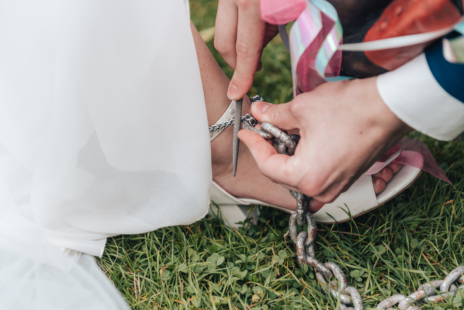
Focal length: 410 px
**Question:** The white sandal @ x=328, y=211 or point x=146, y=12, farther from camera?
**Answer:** the white sandal @ x=328, y=211

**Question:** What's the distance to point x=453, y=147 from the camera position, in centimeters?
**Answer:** ~56.1cm

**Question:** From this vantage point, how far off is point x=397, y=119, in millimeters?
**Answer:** ~323mm

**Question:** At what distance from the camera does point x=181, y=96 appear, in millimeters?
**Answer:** ~386mm

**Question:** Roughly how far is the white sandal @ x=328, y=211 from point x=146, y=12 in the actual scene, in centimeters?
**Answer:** ~27.6cm

